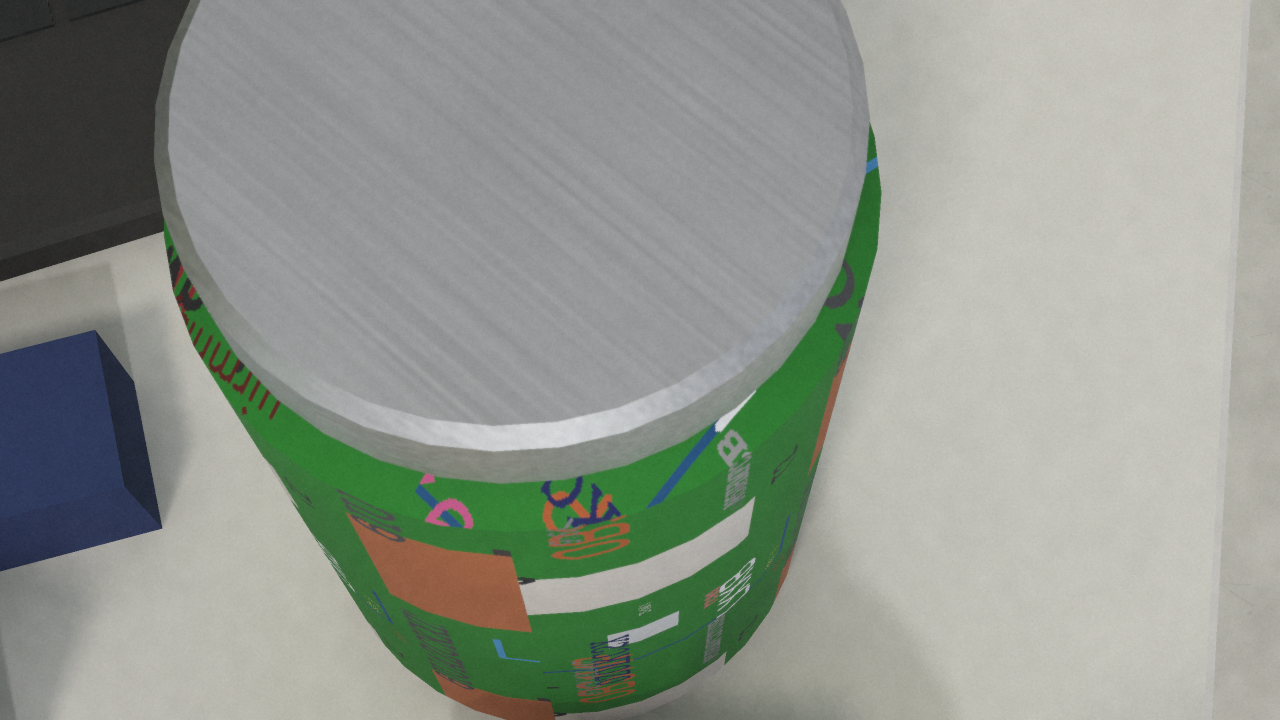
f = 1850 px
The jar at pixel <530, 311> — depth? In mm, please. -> 189 mm
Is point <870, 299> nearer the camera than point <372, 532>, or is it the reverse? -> point <372, 532>
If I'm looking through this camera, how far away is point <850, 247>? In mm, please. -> 210 mm
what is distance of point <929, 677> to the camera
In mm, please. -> 325 mm
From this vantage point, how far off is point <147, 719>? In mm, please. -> 323 mm
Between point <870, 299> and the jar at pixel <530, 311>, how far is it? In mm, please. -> 171 mm
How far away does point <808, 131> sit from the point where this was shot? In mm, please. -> 196 mm
